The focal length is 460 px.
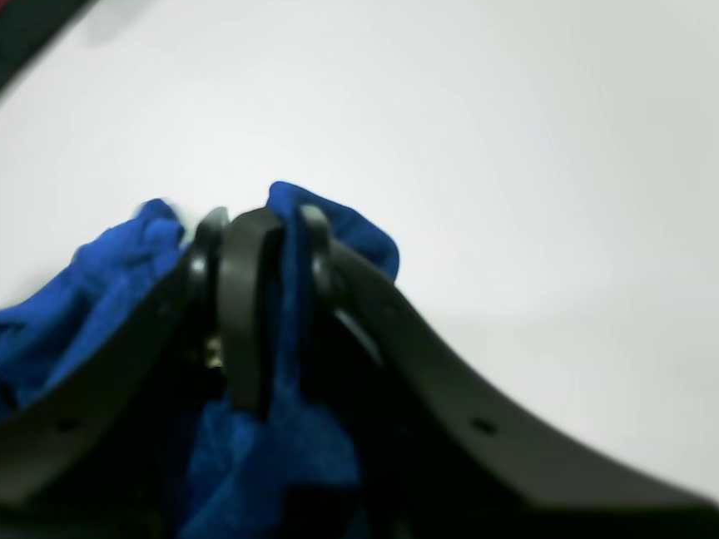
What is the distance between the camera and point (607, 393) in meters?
0.191

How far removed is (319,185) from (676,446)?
191mm

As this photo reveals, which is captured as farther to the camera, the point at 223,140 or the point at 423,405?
the point at 223,140

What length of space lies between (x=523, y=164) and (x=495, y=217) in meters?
0.031

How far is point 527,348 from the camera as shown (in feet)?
0.664

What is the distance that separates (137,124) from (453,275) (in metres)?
0.246

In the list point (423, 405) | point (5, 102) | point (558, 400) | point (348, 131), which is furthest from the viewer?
point (5, 102)

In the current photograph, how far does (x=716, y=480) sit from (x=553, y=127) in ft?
0.519

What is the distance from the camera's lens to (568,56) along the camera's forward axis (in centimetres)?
24.9

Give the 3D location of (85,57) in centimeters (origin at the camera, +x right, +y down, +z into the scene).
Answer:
(-23.2, -18.0, 35.7)

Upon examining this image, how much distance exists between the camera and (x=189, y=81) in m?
0.313

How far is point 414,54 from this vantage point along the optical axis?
274 millimetres

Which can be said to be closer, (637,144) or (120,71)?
(637,144)

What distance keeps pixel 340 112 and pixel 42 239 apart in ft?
0.725

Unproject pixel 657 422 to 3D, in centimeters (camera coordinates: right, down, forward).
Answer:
(10.9, 5.7, 18.4)

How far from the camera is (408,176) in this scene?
0.802ft

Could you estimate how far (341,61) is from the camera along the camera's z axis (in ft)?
0.935

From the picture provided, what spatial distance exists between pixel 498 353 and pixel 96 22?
1.375ft

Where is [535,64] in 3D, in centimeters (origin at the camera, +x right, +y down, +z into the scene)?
(9.1, -10.8, 25.2)

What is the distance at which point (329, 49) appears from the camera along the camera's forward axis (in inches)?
11.49

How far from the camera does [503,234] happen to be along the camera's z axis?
0.222 m

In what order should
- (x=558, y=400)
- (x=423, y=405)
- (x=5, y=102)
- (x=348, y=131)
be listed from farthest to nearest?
1. (x=5, y=102)
2. (x=348, y=131)
3. (x=558, y=400)
4. (x=423, y=405)
